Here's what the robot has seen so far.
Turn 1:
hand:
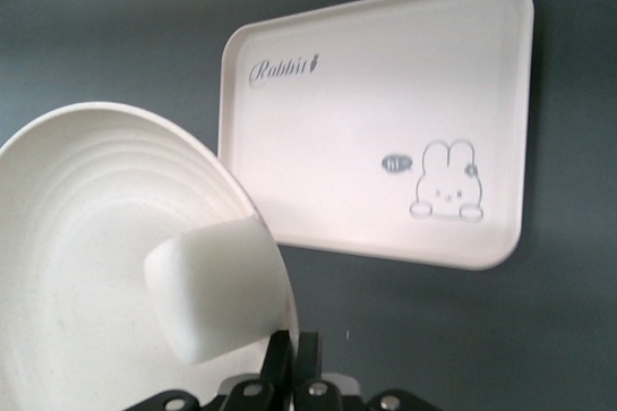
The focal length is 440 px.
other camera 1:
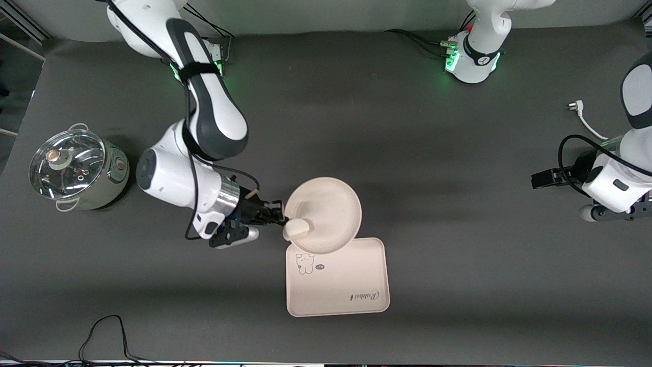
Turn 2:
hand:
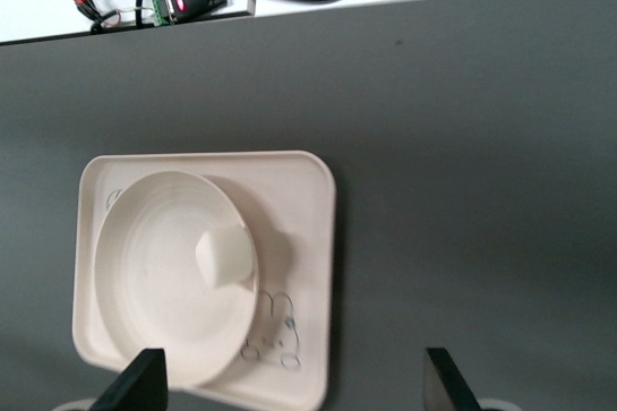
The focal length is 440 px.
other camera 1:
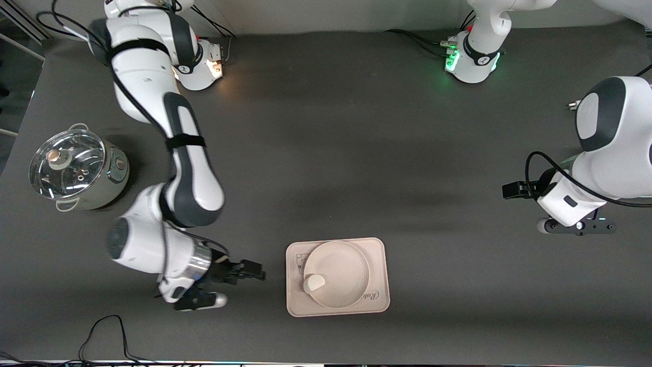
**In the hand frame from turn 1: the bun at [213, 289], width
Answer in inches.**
1.8 inches

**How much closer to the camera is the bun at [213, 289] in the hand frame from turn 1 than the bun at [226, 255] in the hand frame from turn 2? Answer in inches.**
9.3 inches

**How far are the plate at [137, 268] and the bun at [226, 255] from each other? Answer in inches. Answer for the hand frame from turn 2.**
5.5 inches

